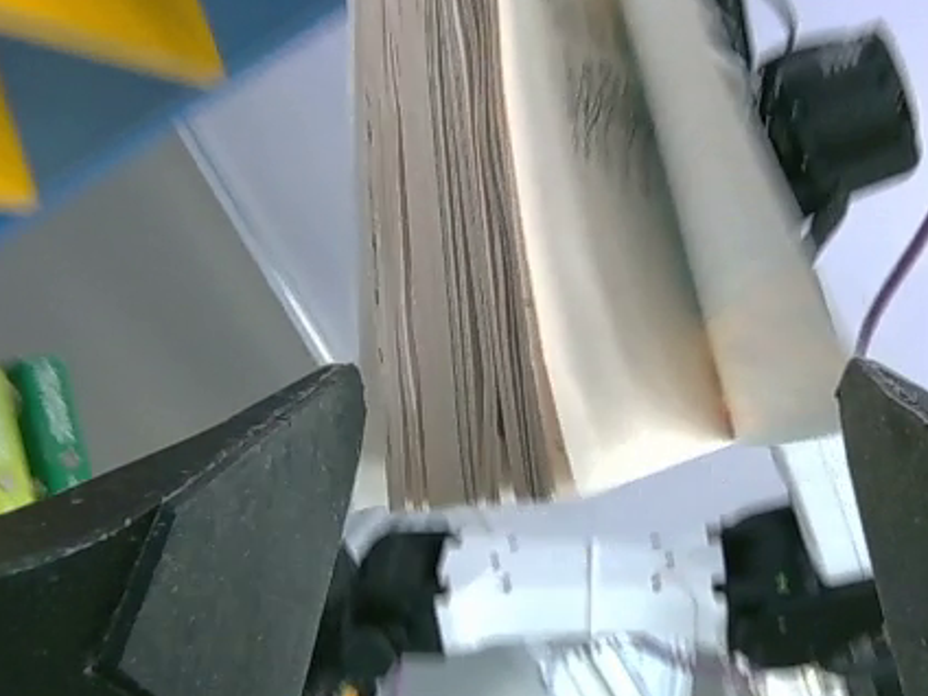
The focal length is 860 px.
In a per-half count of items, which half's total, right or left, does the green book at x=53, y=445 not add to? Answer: Right.
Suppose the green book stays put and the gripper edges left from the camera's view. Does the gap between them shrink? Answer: Yes.
